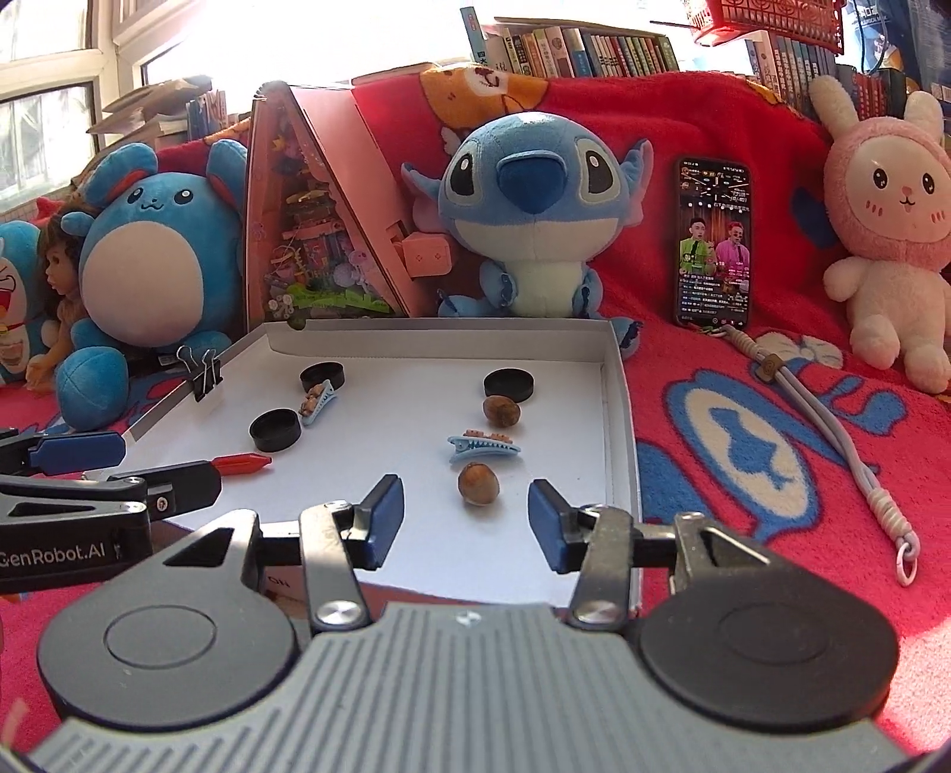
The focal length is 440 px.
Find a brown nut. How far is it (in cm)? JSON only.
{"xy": [477, 484], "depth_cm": 20.8}
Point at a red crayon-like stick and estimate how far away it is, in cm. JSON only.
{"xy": [241, 463], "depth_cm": 23.7}
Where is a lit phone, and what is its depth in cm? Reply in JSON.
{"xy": [713, 244], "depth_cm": 35.3}
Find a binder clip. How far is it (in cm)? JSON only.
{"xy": [202, 368], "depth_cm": 29.5}
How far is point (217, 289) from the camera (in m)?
0.36
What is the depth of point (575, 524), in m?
0.09
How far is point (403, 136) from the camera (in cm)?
38.1
